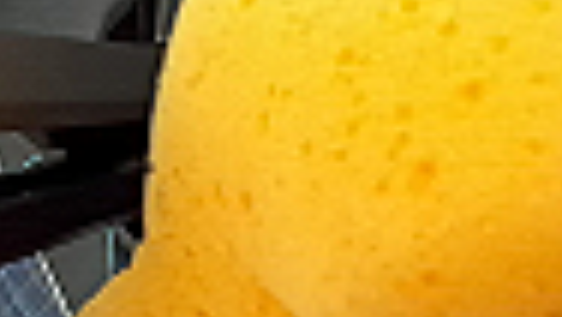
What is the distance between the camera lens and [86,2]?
0.496 metres

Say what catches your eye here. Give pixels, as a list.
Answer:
- orange sponge (445, 122)

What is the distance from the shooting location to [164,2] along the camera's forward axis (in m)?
0.493

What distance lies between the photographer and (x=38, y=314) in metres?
0.982

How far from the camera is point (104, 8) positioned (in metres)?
0.488

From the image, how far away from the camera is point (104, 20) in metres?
0.484
